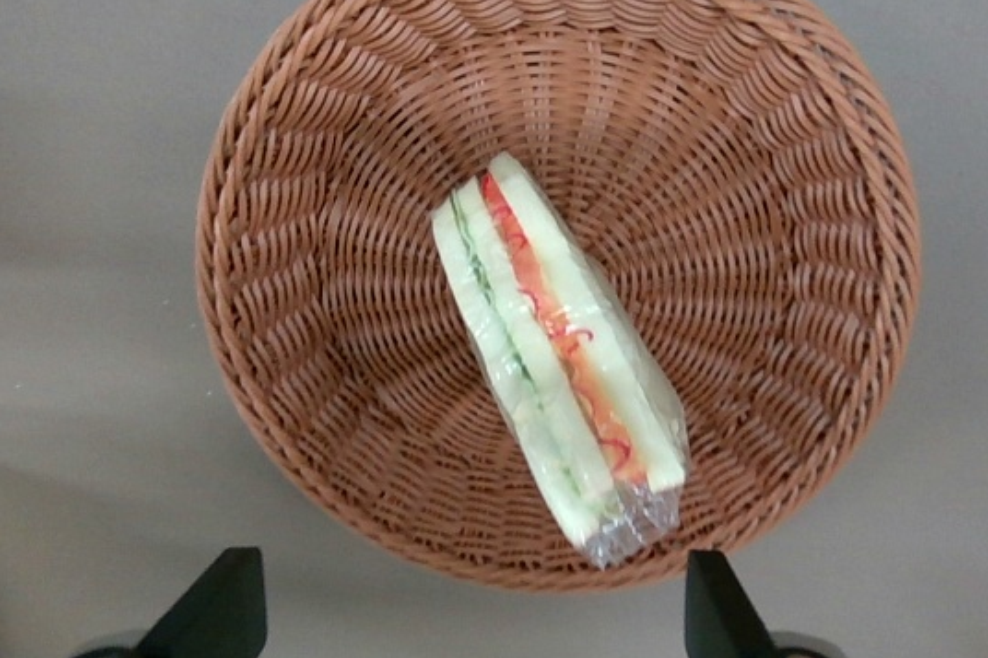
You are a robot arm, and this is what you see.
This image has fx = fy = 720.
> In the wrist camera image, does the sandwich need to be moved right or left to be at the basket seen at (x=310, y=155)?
left
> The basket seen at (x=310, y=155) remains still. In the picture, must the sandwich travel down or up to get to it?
up
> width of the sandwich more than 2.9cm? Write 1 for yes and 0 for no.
1
